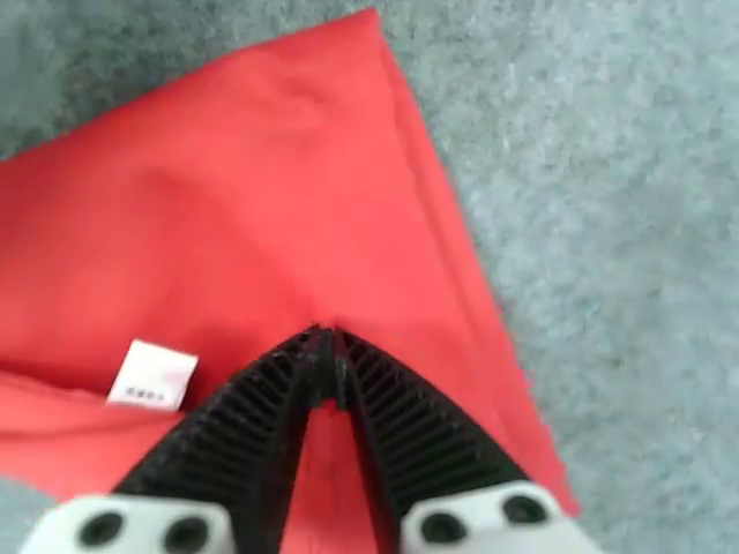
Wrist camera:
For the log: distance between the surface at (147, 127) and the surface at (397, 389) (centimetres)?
around 9.0 cm

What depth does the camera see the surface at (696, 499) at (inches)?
around 7.6 in

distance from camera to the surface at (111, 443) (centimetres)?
around 14.9 cm

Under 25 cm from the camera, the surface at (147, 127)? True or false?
true

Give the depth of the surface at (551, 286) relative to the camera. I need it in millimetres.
around 161 mm

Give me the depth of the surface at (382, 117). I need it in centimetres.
around 13.5 cm

